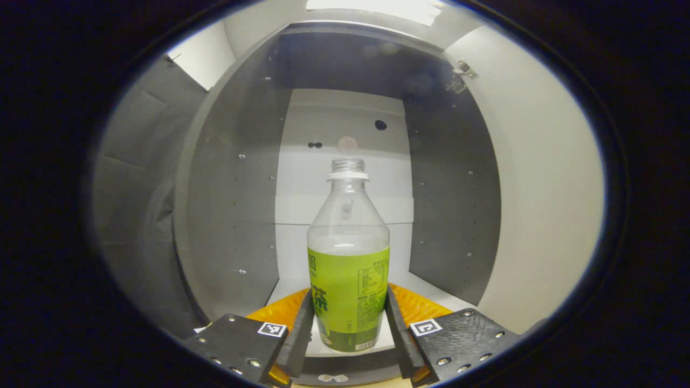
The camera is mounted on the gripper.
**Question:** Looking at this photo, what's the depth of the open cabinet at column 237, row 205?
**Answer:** 0.191 m

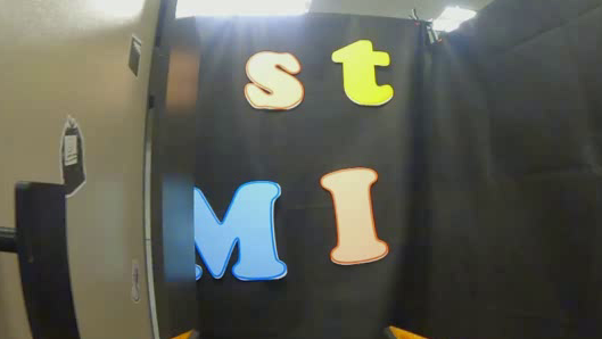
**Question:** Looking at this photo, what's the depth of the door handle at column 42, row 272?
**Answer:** 0.083 m

